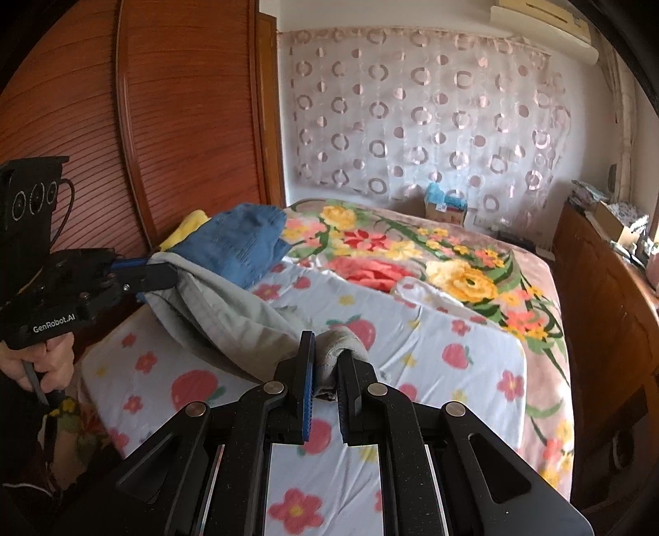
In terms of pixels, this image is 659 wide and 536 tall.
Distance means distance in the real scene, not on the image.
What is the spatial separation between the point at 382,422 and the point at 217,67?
125.8 centimetres

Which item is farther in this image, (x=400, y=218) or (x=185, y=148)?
(x=400, y=218)

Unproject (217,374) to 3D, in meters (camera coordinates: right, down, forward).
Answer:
(-0.148, 0.143, 0.315)

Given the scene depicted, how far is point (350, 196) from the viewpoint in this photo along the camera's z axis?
2.146 meters

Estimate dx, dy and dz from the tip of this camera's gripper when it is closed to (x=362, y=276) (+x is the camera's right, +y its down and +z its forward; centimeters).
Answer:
(14.3, -2.6, 79.1)

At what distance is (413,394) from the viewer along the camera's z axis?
287mm

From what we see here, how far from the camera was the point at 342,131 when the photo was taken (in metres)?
1.831

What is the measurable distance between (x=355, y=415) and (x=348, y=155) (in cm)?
213.6

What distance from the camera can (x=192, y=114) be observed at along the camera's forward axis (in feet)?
2.532

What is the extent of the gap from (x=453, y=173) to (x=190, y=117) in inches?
69.08

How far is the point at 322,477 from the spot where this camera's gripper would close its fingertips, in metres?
0.197

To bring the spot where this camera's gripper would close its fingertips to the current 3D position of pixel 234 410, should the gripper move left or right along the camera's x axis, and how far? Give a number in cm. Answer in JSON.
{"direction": "left", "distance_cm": 3.0}

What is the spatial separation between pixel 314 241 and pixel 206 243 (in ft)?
2.484

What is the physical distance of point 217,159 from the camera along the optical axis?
98.2 centimetres

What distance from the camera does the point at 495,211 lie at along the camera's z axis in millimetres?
1572

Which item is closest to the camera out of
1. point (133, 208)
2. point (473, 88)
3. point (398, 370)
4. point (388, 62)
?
point (398, 370)

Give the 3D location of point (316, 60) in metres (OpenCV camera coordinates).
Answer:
(-0.047, -1.727, 1.524)

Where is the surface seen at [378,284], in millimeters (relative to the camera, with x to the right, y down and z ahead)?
(195, 39, 877)

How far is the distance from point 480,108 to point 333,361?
6.516 feet

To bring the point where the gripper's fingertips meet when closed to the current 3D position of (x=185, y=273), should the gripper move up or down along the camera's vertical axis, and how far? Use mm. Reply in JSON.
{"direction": "up", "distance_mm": 36}

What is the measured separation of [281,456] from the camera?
8.95 inches

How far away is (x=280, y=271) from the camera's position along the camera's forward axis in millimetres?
508

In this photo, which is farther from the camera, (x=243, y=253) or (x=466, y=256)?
(x=466, y=256)

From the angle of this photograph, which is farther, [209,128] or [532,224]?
[532,224]

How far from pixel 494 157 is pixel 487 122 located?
0.875ft

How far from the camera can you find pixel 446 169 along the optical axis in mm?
1647

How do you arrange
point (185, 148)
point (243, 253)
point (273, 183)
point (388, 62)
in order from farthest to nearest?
point (273, 183) > point (388, 62) > point (185, 148) > point (243, 253)
